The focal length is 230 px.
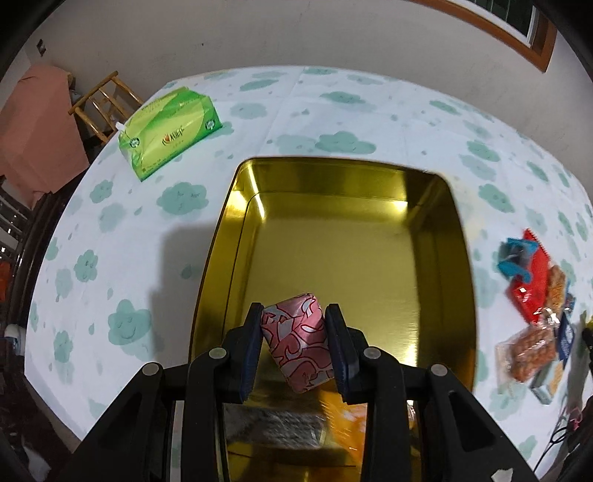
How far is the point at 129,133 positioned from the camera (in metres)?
0.21

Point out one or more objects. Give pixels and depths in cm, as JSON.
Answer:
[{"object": "orange packet", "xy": [350, 419], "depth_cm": 10.8}, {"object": "pink foil-wrapped snack", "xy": [300, 339], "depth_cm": 10.1}, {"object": "open gold tin", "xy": [460, 267], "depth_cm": 13.4}]

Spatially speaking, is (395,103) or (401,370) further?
(395,103)

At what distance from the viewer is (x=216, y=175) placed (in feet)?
0.76

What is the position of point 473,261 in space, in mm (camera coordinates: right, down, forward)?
(173, 10, 173)

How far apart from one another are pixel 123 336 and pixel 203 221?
0.14 metres

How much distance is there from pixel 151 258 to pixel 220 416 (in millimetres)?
193

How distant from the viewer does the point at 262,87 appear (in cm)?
31.8

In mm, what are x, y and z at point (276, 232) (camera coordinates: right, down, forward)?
(-17, -17, 197)

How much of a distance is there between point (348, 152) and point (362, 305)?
166 millimetres

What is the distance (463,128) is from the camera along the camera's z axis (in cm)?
25.9

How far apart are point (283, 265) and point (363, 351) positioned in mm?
115

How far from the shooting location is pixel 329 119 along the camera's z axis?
26.2 cm

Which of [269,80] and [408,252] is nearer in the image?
[408,252]

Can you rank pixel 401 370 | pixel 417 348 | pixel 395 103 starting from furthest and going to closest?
pixel 395 103 > pixel 417 348 > pixel 401 370

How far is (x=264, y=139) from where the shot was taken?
0.25 metres

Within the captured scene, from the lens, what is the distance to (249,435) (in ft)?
0.34

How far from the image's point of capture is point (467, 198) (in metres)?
0.20
